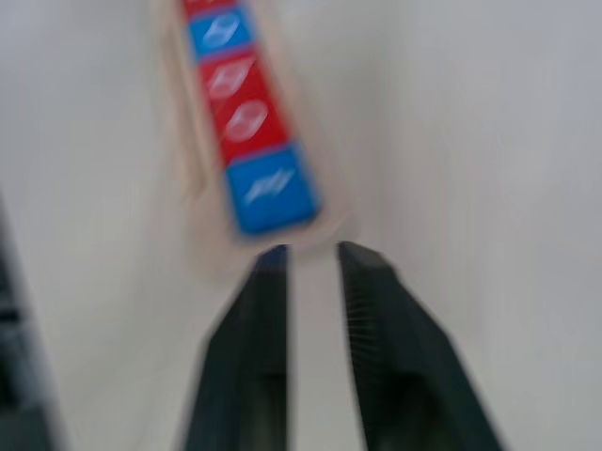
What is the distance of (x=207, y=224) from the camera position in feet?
0.494

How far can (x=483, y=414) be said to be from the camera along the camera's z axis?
5.9 cm

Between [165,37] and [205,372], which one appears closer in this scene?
[205,372]

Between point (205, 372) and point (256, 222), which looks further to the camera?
point (256, 222)

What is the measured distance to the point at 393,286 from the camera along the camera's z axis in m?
0.074

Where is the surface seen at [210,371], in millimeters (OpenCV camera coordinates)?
(-15, 25, 64)

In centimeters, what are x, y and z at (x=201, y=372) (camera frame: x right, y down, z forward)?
(-1.7, 2.7, 6.6)

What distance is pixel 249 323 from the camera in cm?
6.6

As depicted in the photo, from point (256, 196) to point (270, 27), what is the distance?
102mm

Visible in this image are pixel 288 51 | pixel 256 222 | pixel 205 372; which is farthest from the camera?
pixel 288 51

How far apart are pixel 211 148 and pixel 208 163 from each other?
0.011 meters

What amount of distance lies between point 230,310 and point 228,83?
0.372 ft

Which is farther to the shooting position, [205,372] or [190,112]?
[190,112]

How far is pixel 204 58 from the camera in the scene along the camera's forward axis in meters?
0.160

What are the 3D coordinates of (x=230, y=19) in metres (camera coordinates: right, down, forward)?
(-0.029, -0.093, 0.167)

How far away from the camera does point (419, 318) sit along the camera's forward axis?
68mm

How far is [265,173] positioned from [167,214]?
0.049 metres

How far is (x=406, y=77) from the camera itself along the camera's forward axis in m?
0.170

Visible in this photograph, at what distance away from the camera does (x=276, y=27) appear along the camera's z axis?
0.602ft

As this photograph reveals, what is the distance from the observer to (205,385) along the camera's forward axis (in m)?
0.063

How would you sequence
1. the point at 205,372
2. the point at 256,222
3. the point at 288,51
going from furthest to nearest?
the point at 288,51 > the point at 256,222 > the point at 205,372

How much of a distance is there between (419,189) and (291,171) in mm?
55

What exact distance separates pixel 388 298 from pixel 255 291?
2.6cm
